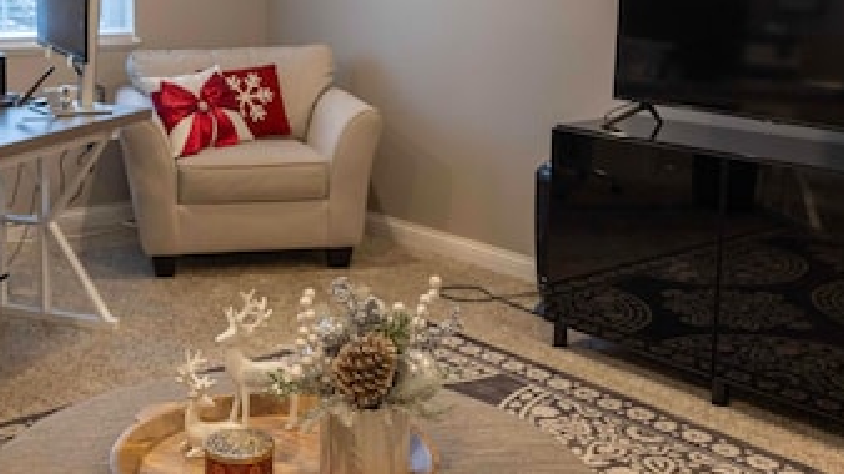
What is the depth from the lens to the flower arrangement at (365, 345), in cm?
171.7
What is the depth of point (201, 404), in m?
1.859
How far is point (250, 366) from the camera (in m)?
1.868
